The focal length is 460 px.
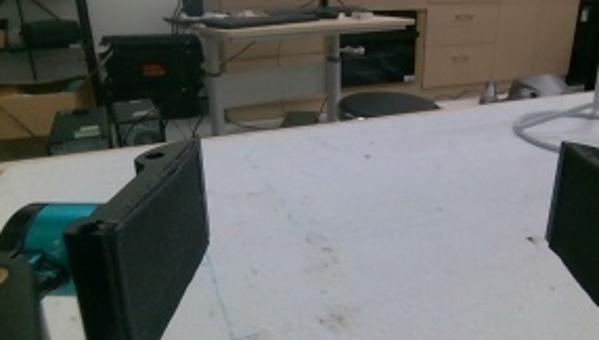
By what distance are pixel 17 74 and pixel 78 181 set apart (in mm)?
2884

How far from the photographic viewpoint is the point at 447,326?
19.4 cm

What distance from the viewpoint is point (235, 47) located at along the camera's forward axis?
2.561 metres

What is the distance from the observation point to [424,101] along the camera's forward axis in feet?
4.675

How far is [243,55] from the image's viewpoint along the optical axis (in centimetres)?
257.5

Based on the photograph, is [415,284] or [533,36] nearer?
[415,284]

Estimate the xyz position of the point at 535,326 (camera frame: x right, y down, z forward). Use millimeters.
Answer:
(100, 67, 190)

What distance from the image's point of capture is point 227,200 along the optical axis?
315mm

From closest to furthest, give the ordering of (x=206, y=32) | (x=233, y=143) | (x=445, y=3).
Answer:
(x=233, y=143)
(x=206, y=32)
(x=445, y=3)

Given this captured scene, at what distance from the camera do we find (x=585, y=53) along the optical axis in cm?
284.7

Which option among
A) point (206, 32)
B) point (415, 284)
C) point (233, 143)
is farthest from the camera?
point (206, 32)

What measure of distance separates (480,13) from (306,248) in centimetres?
277.5

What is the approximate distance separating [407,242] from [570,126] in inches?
11.43

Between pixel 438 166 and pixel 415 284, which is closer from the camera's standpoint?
pixel 415 284

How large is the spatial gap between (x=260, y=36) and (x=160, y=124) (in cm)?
51.6

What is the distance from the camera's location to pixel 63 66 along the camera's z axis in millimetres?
2797

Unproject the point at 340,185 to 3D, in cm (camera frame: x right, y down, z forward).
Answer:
(3.0, 1.1, 32.8)

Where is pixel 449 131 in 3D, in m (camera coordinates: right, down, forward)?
(0.147, -0.038, 0.434)

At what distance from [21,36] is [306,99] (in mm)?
1627

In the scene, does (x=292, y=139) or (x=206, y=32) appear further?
(x=206, y=32)

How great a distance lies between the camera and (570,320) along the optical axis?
192 millimetres

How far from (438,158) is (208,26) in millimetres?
1284

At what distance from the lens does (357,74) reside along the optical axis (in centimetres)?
279.7
